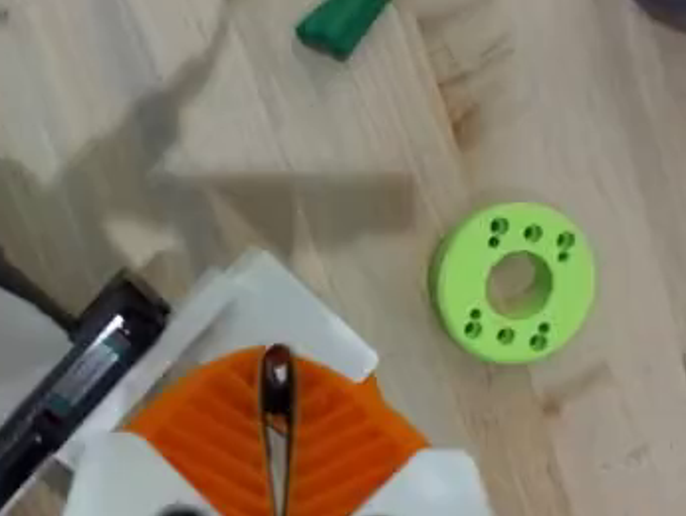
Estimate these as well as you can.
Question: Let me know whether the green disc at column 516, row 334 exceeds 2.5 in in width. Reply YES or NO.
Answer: YES.

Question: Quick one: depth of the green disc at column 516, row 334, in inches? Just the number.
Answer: 15.7

